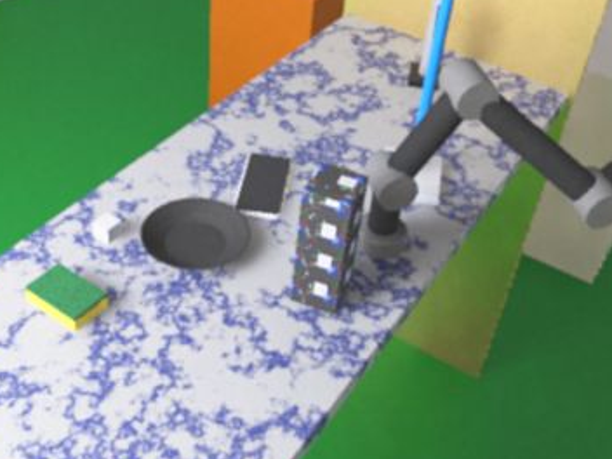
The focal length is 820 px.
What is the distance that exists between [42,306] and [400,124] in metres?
0.75

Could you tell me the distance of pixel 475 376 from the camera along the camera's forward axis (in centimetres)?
228.9

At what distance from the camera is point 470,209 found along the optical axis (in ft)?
4.50

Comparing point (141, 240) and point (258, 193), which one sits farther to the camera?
point (258, 193)

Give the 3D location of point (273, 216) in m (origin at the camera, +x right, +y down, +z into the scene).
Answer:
(-0.051, -0.021, 1.306)

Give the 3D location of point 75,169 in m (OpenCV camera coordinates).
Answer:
(-0.790, -0.206, 2.827)

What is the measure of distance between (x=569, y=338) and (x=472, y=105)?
1.51 metres

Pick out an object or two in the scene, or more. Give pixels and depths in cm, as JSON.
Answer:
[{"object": "plate", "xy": [195, 233], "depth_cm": 126.4}, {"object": "box", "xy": [327, 237], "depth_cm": 108.0}, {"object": "sponge", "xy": [66, 296], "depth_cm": 111.5}, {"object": "phone", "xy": [263, 186], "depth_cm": 135.8}]

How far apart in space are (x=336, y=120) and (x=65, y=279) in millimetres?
620

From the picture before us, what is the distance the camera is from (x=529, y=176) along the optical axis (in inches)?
72.72

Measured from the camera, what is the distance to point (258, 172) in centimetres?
138.5

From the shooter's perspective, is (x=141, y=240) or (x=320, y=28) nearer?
(x=141, y=240)

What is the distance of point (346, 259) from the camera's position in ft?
3.69

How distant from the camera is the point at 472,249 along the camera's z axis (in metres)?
2.05

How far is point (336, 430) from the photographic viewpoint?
212.5 centimetres

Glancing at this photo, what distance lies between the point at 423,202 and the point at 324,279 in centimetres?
31.6

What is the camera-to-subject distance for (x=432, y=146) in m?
1.16
